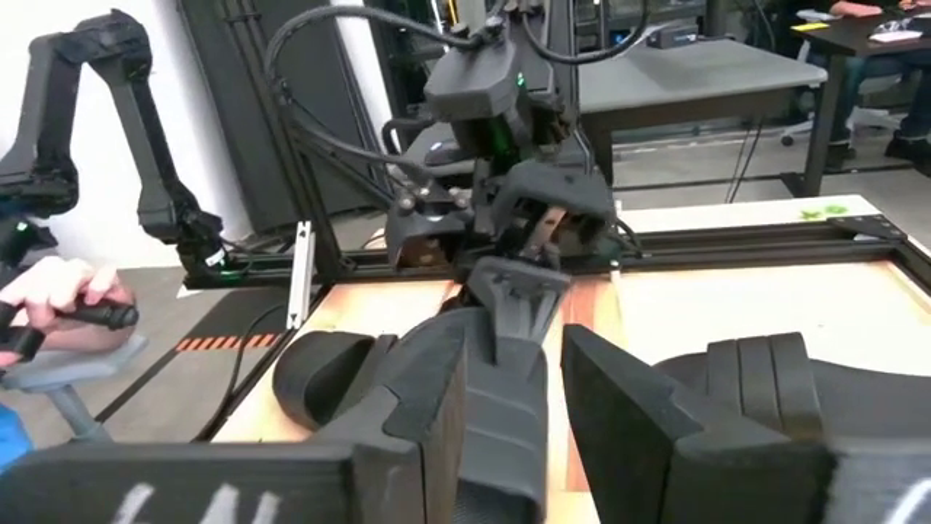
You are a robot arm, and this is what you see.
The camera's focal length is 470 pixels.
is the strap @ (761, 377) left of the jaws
No.
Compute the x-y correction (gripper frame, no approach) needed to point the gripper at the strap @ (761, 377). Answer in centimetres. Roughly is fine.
Right by 21 centimetres, down by 15 centimetres.
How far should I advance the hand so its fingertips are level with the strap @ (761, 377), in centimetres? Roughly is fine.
About 21 centimetres.
